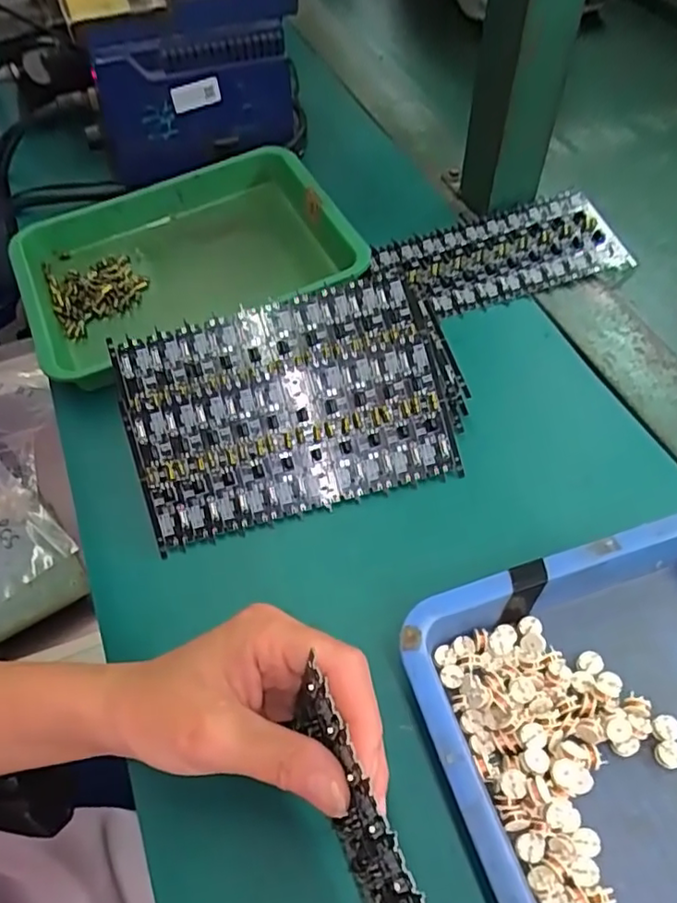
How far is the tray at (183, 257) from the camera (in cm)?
42.1
